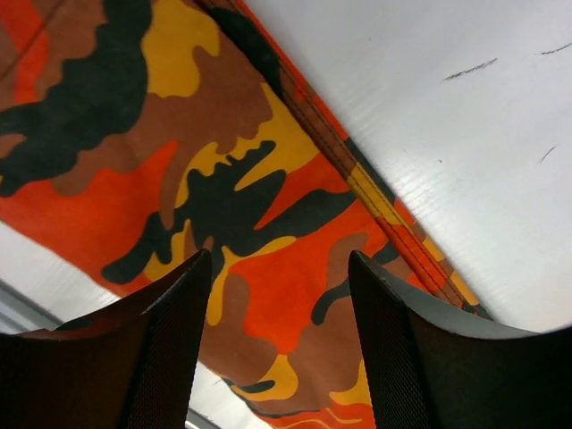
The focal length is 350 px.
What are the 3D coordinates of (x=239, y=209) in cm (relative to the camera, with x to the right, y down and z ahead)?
(-2.8, -0.4, 21.1)

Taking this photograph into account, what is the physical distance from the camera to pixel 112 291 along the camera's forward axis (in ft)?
0.803

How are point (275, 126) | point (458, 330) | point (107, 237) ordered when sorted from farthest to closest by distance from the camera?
1. point (107, 237)
2. point (275, 126)
3. point (458, 330)

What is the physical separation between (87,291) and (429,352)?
10.21 inches

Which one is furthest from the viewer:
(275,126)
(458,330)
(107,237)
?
(107,237)

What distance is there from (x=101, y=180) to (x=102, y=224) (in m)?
0.029

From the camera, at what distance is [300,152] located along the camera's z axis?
0.190 metres

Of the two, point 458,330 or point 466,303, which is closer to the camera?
point 458,330

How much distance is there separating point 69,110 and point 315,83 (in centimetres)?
13.2

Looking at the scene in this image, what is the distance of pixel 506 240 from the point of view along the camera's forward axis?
21.1 centimetres

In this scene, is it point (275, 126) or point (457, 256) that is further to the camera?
point (457, 256)

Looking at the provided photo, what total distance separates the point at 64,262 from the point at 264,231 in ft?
0.488

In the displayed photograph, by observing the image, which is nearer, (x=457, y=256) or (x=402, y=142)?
(x=402, y=142)

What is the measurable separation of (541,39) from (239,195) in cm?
16.7

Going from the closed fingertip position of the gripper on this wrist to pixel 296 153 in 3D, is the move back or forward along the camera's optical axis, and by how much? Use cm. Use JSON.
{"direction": "forward", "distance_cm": 4.2}

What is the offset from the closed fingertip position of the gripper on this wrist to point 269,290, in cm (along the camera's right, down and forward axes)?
(-0.8, 3.2, 8.7)

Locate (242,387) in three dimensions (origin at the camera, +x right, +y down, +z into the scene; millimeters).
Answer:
(-35, 134, 273)

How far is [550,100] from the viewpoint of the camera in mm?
172

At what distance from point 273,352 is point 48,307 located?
6.99 inches

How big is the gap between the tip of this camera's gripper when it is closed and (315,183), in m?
0.064

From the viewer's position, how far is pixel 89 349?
5.6 cm

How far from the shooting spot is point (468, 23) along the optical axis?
0.521ft

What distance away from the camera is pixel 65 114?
188 millimetres

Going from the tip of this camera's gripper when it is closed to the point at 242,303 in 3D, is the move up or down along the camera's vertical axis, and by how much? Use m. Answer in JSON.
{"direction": "down", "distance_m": 0.042}

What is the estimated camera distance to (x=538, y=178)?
191 mm

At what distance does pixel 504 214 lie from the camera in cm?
20.3

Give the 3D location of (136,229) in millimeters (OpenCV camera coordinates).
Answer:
(-93, 8, 217)
